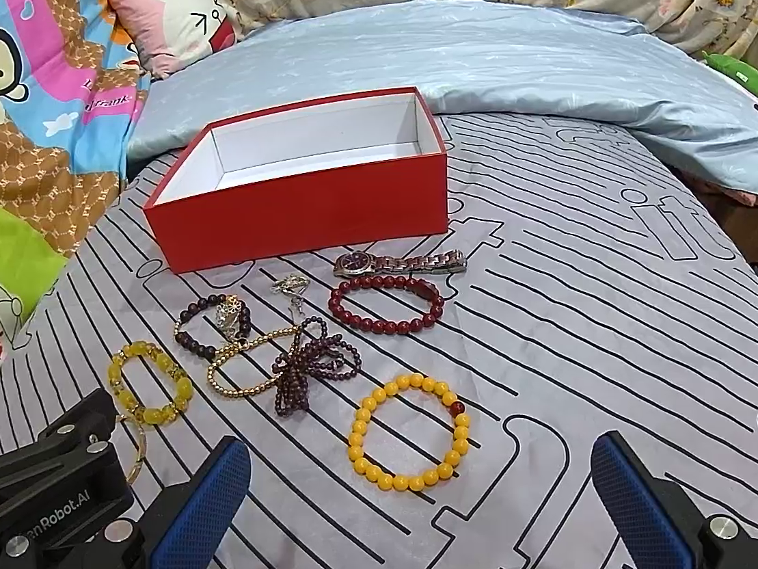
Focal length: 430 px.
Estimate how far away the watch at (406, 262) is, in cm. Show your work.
Real size ≈ 9.1 cm
Endpoints: (334, 265), (466, 260)
Apparent size = √((466 − 334)² + (265 − 260)²) = 132 px
Distance from the camera = focal length × real size / apparent size = 430 × 9.1 / 132 = 29.6 cm
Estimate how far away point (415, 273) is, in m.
0.292
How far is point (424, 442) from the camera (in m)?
0.207
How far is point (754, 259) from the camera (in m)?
0.616
